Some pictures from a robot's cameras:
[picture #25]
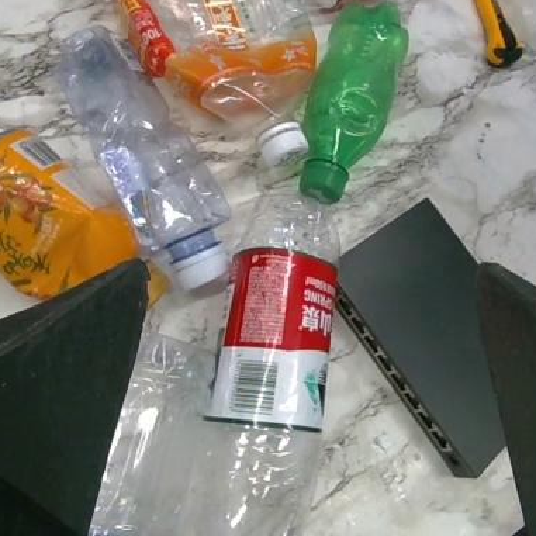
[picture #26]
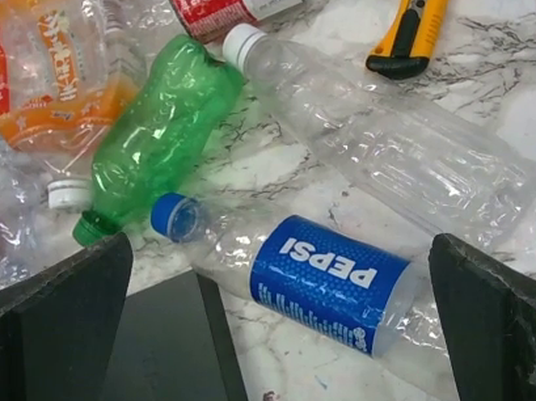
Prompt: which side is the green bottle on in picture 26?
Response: Left

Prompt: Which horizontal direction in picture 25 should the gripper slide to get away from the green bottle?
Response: Left

